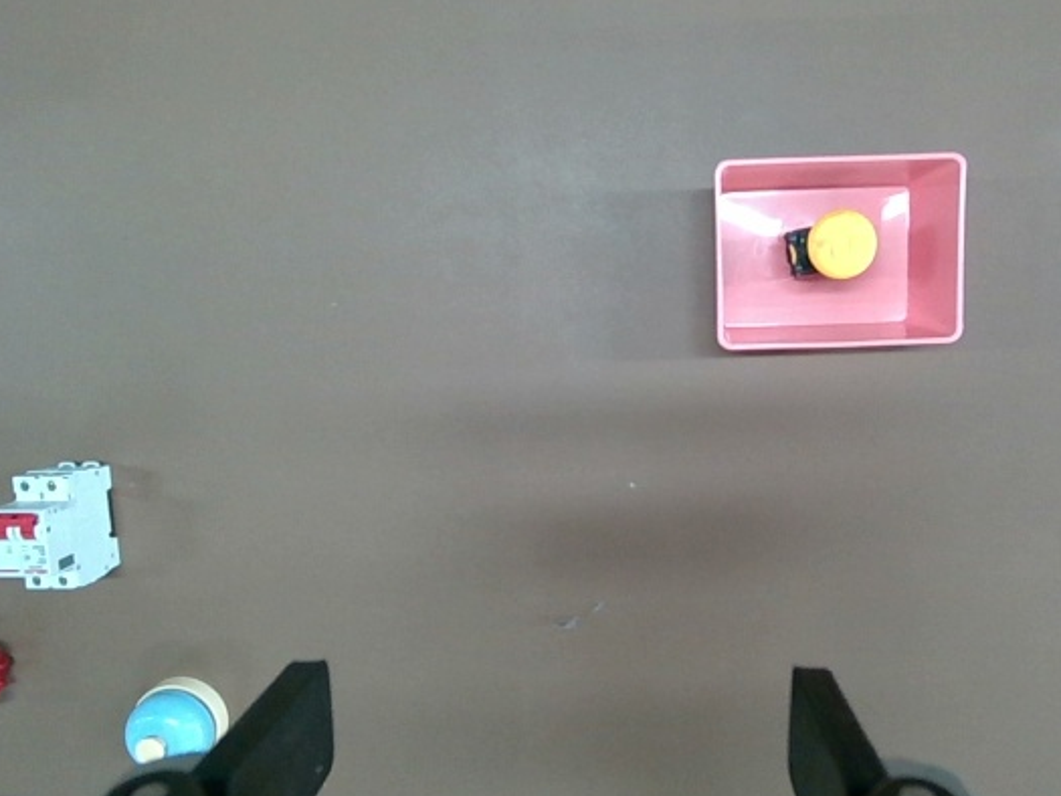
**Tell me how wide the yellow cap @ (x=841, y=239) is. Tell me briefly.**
Maybe 40 millimetres.

